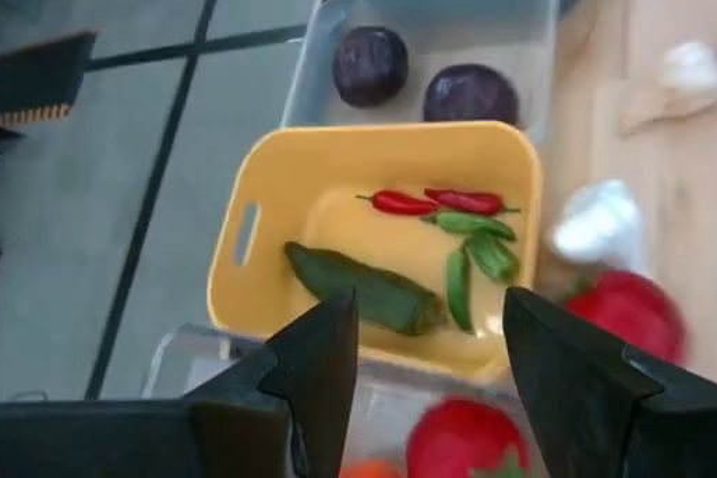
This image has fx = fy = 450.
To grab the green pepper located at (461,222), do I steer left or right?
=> right
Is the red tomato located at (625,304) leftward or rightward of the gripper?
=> right
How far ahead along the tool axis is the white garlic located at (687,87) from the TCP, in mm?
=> 184 millimetres
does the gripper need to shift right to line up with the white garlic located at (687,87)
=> yes
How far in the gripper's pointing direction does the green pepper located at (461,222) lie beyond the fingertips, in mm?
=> 204 millimetres
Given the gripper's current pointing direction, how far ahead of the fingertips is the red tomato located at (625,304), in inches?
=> 3.9 inches
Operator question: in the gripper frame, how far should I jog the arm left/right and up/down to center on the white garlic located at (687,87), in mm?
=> right 166 millimetres, up 46 millimetres
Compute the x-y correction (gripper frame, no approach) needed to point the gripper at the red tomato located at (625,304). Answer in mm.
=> right 106 millimetres, down 54 millimetres
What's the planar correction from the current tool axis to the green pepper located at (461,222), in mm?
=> right 39 millimetres, down 47 millimetres
